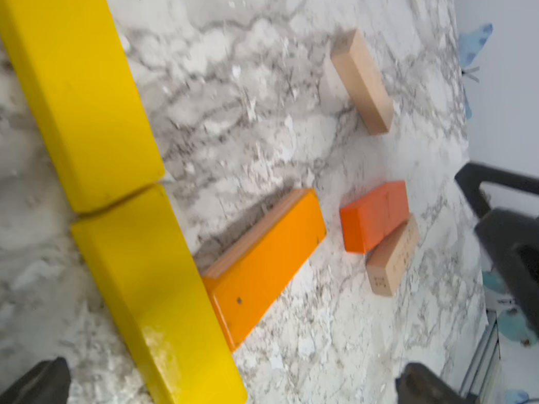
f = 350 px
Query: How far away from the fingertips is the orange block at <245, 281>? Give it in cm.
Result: My estimate: 5.6 cm.
